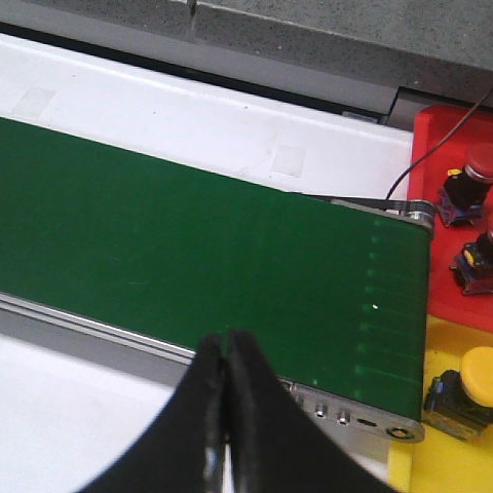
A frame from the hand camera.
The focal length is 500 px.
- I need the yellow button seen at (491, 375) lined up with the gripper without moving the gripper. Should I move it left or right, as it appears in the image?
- left
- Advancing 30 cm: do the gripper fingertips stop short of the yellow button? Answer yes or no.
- no
